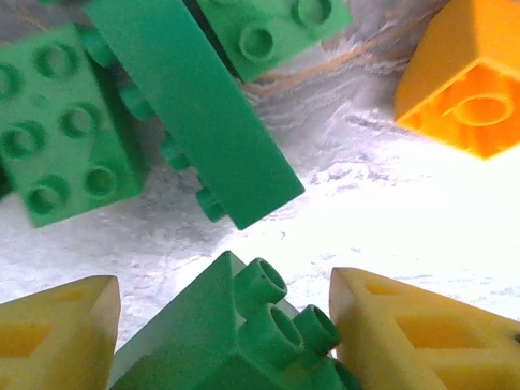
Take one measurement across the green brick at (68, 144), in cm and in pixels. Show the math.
Real size ~ 4.7 cm
Edges: (23, 42), (96, 208)
Size in the image = sqrt((96 - 23)**2 + (208 - 42)**2) = 181 px
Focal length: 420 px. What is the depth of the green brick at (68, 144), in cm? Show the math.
Distance from the camera = focal length * real size / size in the image = 420 * 4.7 / 181 = 10.9 cm
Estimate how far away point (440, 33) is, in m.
0.12
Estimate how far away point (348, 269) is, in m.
0.09
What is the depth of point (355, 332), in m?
0.07
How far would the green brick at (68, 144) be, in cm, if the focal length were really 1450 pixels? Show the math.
Distance from the camera = focal length * real size / size in the image = 1450 * 4.7 / 181 = 37.7 cm
